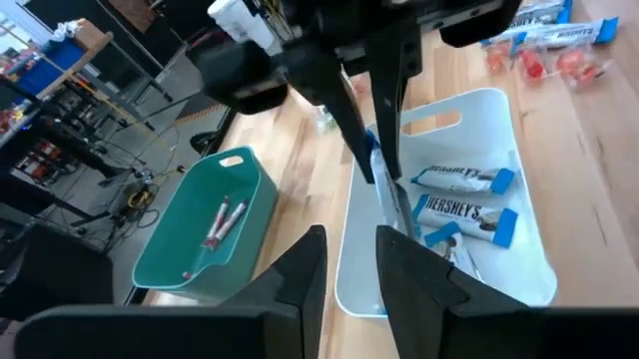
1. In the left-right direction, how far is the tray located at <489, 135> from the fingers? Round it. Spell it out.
Fifteen centimetres right.
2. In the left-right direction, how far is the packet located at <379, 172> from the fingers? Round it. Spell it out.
Two centimetres right.
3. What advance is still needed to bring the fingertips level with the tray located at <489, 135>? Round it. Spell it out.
Twenty-one centimetres.
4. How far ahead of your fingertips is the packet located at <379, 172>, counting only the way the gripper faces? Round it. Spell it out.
Six centimetres.
